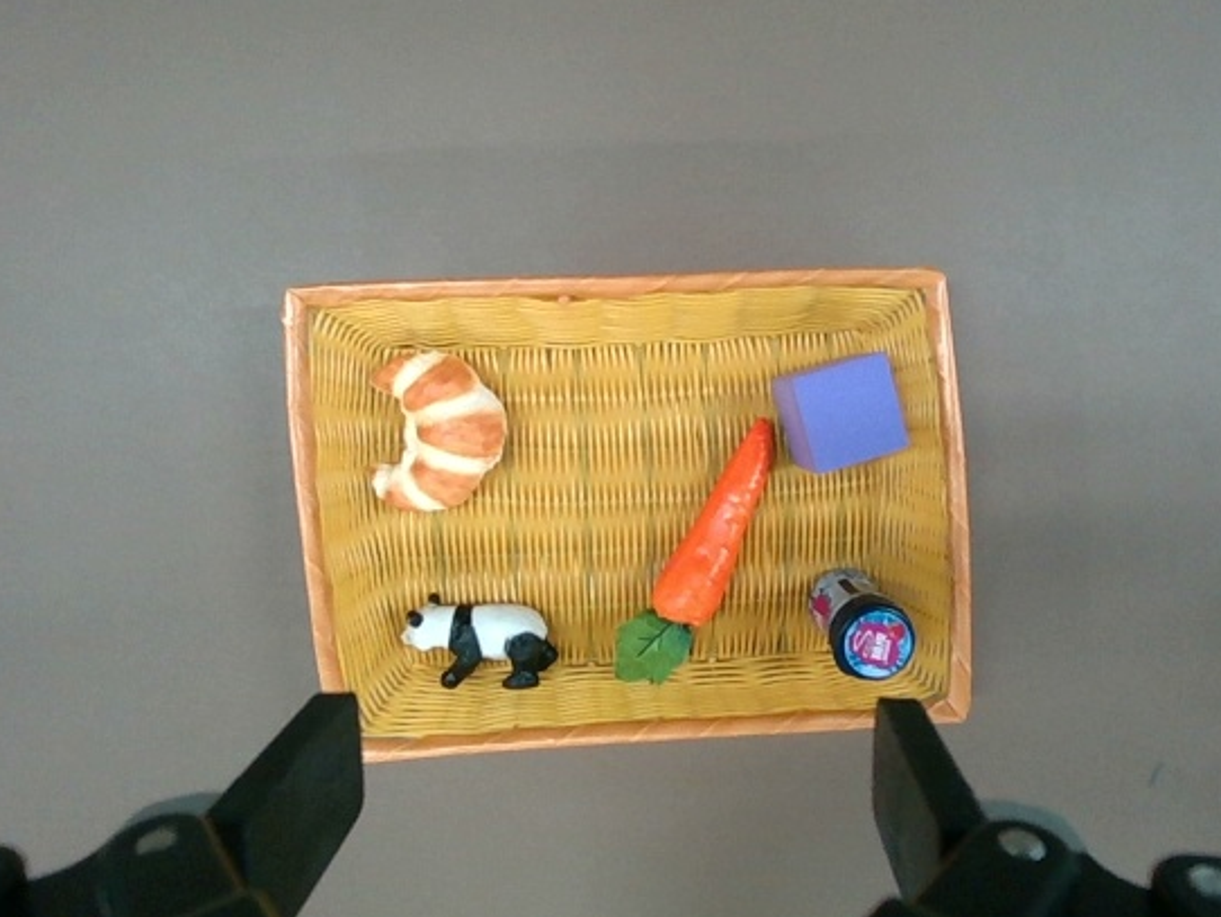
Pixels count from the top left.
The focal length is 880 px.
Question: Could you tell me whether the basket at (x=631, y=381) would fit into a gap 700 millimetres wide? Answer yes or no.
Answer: yes

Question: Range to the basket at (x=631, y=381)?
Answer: ~57.9 centimetres

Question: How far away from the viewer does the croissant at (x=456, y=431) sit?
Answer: ~52.2 centimetres

